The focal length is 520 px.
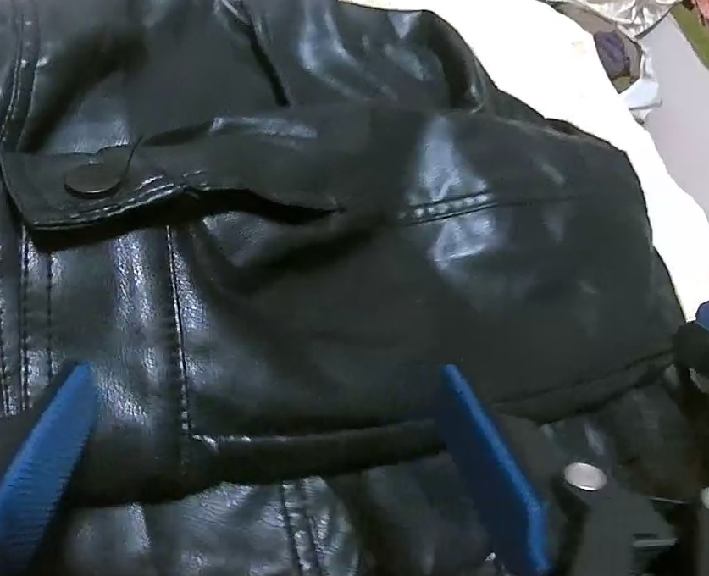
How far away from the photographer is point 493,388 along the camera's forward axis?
0.621ft

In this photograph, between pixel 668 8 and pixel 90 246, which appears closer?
pixel 90 246

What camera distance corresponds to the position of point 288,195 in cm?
16.6

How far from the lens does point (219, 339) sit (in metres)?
0.144

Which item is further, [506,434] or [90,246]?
[90,246]

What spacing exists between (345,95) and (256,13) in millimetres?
72

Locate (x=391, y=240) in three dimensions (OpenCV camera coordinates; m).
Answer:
(0.014, -0.017, 0.193)

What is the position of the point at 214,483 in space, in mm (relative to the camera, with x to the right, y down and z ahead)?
(-38, 57, 138)

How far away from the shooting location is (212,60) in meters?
0.208

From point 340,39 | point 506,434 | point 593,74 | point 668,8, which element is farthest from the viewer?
point 668,8

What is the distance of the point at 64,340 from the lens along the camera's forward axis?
0.121m

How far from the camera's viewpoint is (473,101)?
0.300 metres

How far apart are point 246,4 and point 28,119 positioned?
6.45 inches

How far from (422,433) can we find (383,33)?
257 mm

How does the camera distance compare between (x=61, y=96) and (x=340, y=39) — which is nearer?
(x=61, y=96)

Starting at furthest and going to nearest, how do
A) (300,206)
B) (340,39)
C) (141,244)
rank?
(340,39) → (300,206) → (141,244)

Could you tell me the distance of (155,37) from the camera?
0.617 feet

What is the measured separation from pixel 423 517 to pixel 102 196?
147 millimetres

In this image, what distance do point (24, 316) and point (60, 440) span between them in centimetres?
4.9

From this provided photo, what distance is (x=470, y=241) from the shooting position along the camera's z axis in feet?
0.678

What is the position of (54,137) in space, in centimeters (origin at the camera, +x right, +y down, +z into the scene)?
(-9.6, -4.8, 14.4)

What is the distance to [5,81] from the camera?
5.20 inches

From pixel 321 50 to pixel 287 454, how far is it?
0.198 meters
